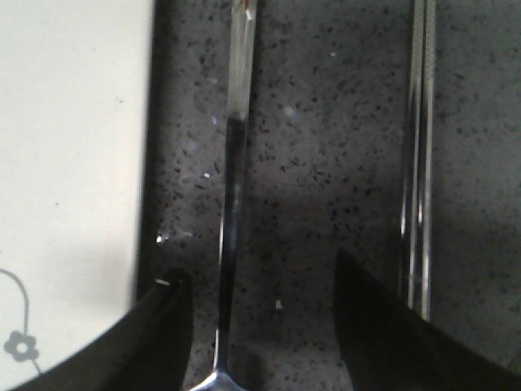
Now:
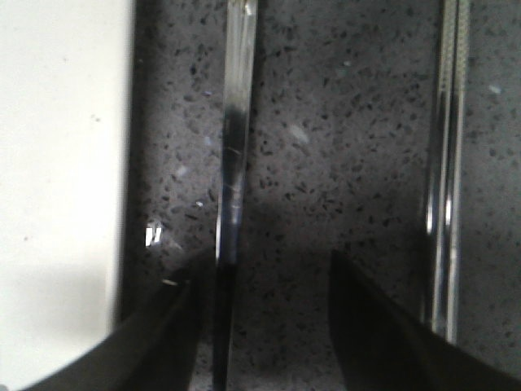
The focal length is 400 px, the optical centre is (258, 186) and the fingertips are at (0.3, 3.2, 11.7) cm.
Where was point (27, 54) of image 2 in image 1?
[62, 45]
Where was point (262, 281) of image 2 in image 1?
[261, 243]
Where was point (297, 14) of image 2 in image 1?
[290, 12]
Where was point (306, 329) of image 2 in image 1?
[299, 287]
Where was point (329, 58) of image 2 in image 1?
[317, 49]
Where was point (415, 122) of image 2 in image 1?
[392, 104]
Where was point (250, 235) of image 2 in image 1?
[250, 202]
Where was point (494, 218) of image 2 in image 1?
[462, 188]
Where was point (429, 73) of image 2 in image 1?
[403, 63]
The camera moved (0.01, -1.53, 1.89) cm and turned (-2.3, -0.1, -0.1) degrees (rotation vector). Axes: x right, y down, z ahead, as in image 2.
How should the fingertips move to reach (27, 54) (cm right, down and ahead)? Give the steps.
Same point in image 1: (62, 45)
Lens distortion: small
Corrected for the turn = (62, 45) rotated by (2.3, 0.1, 0.1) degrees = (60, 26)
Shift in x = 60 − 27 = 33 px
Pixels from centre = 60 − 258 = -198 px
Depth = (focal length × move right − pixels from centre × move ahead) ÷ shift = (400 × 0.01 − (-198) × 1.89) ÷ 33 = (4 − (-374.22)) ÷ 33 = 378.22 ÷ 33 = 11.5 cm
Right of the camera = (x − centre x) × depth ÷ focal length = (27 − 258) × 11.5 ÷ 400 = -6.6 cm
Down from the camera = (y − centre y) × depth ÷ focal length = (54 − 186) × 11.5 ÷ 400 = -3.8 cm
Offset = (right, down, depth) − fingertips = (-6.6, -3.8, 11.5) − (0.3, 3.2, 11.7) = (-6.9, -7.0, -0.2) cm
Would closing now pinch that exact spot? no
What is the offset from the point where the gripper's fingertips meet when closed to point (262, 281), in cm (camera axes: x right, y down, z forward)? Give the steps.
Same point in image 1: (261, 243)
Lens distortion: small
Corrected for the turn = (261, 243) rotated by (2.3, 0.1, 0.1) degrees = (262, 227)
Shift in y = 227 − 281 = -54 px
Pixels from centre = 227 − 186 = 41 px
Depth = (focal length × move down − pixels from centre × move ahead) ÷ shift = (400 × (-1.53) − 41 × 1.89) ÷ (-54) = (-612 − 77.49) ÷ (-54) = -689.49 ÷ (-54) = 12.8 cm
Right of the camera = (x − centre x) × depth ÷ focal length = (262 − 258) × 12.8 ÷ 400 = 0.1 cm
Down from the camera = (y − centre y) × depth ÷ focal length = (281 − 186) × 12.8 ÷ 400 = 3.0 cm
Offset = (right, down, depth) − fingertips = (0.1, 3.0, 12.8) − (0.3, 3.2, 11.7) = (-0.2, -0.2, 1.1) cm
Would closing now pinch that exact spot? maybe
